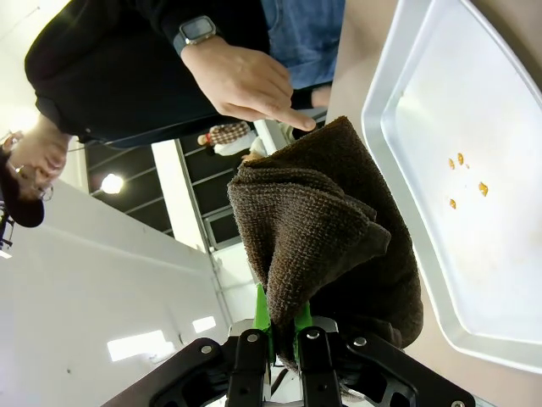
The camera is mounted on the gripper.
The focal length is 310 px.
farther target (the spot at (x=97, y=54), the spot at (x=223, y=298))	spot at (x=223, y=298)
farther target (the spot at (x=134, y=288), the spot at (x=250, y=392))	spot at (x=134, y=288)
farther target (the spot at (x=400, y=253), the spot at (x=459, y=305))	spot at (x=459, y=305)
measured depth of the spot at (x=198, y=365) (m)	0.085
